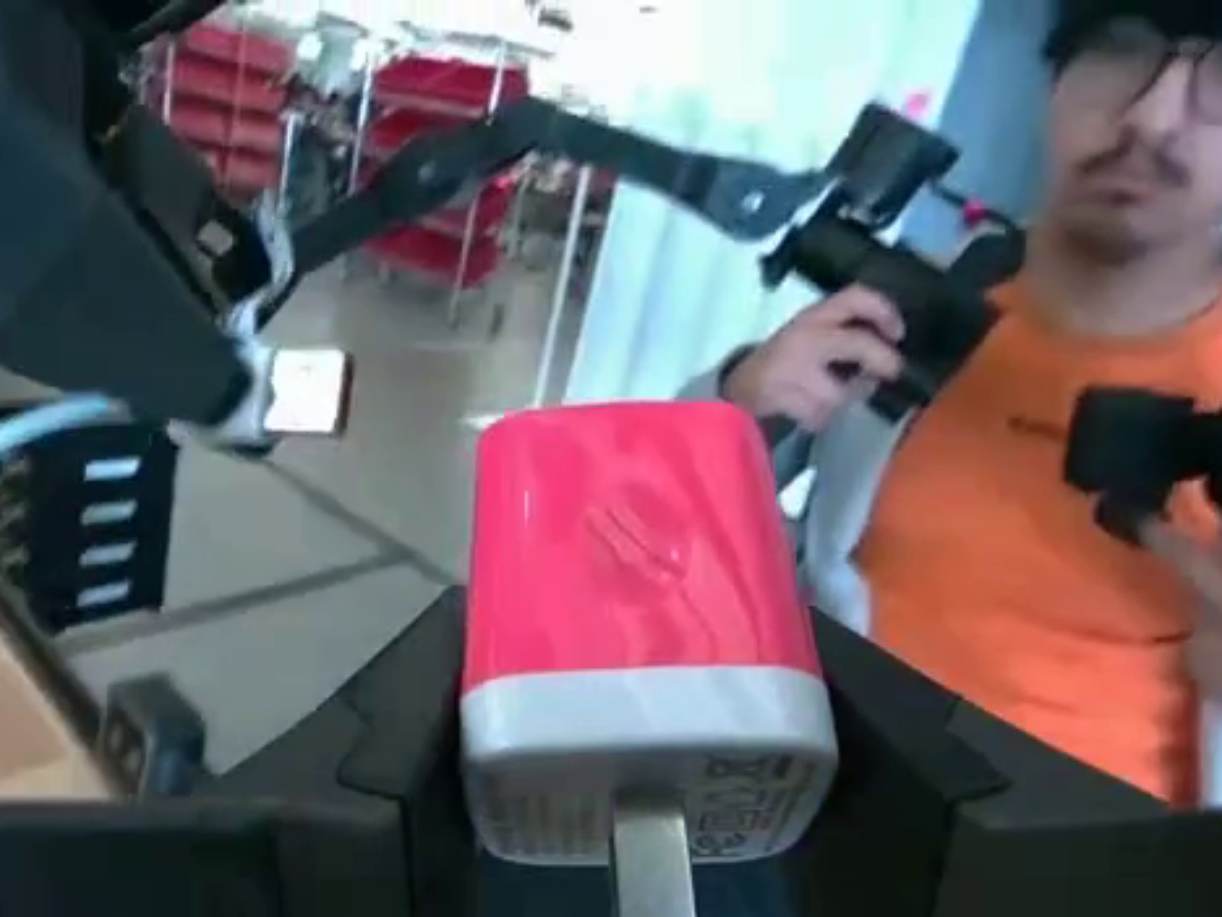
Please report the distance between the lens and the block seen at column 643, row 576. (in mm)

~77 mm

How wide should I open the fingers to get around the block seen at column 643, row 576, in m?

~0.03 m

